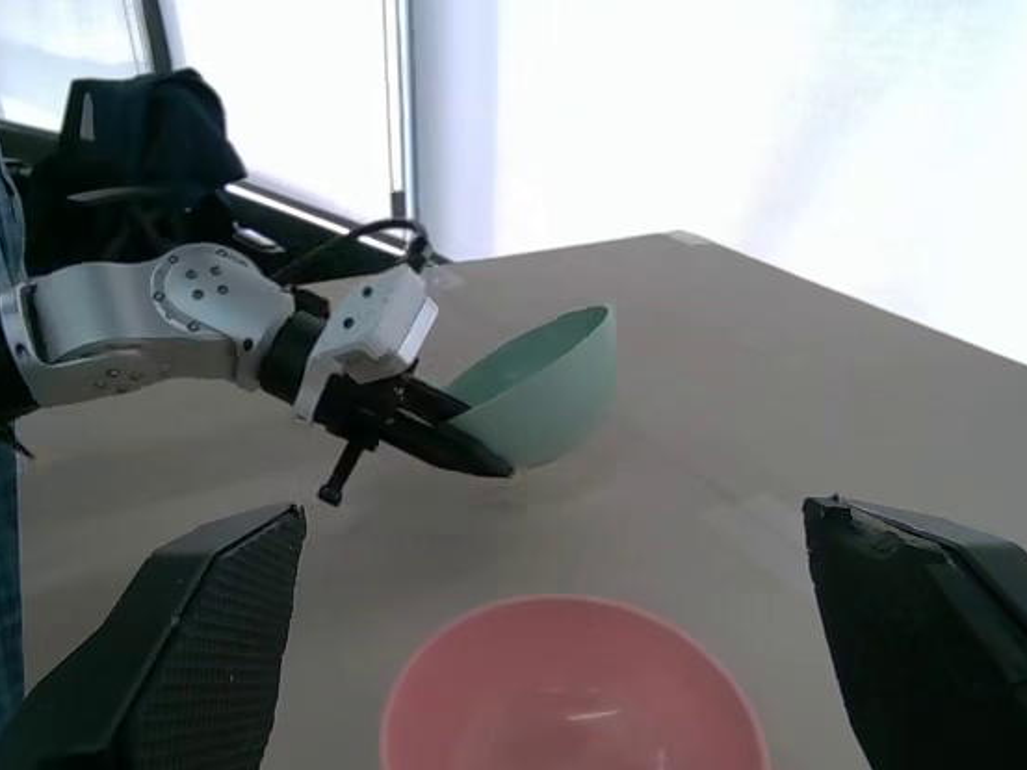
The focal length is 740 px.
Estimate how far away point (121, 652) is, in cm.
6.3
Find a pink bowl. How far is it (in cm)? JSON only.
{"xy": [569, 750], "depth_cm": 29.8}
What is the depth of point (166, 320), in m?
0.36
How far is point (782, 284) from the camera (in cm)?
80.0
